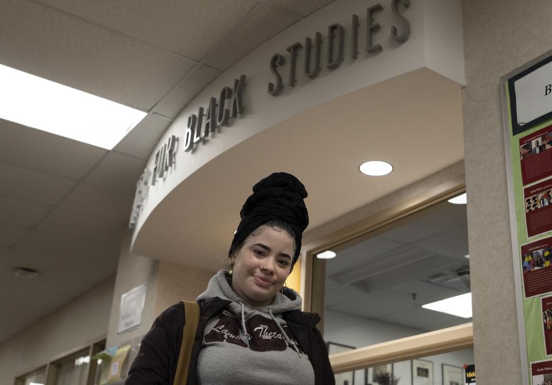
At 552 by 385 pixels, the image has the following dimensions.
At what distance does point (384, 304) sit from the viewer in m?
3.46

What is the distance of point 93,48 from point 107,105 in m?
0.63

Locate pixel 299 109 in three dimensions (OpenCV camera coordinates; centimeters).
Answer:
(10, -34, 272)

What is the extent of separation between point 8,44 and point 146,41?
73 centimetres

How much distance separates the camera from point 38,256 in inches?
251

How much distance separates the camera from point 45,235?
579cm

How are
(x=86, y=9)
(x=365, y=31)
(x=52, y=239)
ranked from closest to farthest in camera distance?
(x=365, y=31)
(x=86, y=9)
(x=52, y=239)

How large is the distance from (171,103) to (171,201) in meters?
0.57

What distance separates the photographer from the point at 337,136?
2.86 m

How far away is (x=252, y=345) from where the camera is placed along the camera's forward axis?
1.49 m

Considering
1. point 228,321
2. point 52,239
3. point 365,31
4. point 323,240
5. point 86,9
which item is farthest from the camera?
point 52,239

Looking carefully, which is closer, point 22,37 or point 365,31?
point 365,31

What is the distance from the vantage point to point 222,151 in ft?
10.3

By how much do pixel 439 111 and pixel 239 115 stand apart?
0.96 meters

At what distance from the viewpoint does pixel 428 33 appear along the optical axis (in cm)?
236

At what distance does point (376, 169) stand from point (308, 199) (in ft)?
1.72

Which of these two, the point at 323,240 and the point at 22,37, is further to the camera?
the point at 323,240

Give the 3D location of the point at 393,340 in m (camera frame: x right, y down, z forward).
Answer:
(0.60, 0.75, 3.33)

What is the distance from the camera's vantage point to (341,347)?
12.0ft

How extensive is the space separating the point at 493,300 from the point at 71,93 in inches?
108

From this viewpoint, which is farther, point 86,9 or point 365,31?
point 86,9

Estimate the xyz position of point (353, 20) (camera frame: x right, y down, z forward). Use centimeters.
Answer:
(31, -69, 262)

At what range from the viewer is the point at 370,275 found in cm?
359
